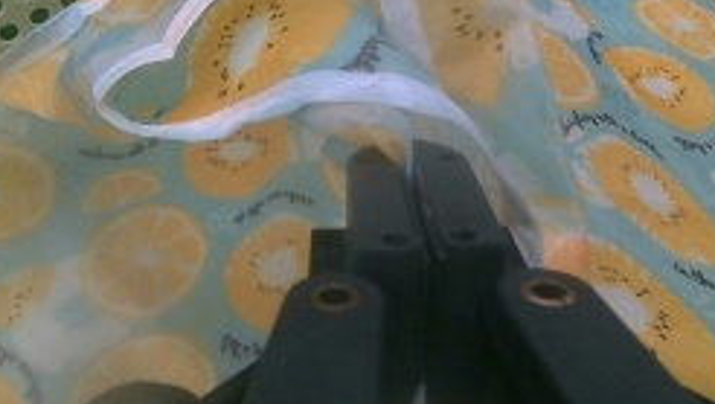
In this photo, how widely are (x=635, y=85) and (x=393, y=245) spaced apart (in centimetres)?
21.2

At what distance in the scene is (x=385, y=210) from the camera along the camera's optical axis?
0.090m

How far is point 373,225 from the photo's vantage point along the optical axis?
0.086 metres

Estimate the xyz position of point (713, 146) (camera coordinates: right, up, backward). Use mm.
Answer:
(136, 21, -242)

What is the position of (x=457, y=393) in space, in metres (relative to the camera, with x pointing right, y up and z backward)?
(0.013, -0.025, -0.084)

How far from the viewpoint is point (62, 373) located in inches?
8.12

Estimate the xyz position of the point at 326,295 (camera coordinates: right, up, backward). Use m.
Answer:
(-0.004, -0.011, -0.074)

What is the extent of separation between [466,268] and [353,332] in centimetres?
2.0

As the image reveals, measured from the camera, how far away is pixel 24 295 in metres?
0.220

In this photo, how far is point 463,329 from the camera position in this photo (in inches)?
3.22

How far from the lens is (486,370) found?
81mm

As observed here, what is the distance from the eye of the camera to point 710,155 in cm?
24.0

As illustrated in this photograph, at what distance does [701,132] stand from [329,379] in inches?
9.17

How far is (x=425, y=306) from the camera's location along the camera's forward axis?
0.275 ft

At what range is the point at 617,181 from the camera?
0.227 meters
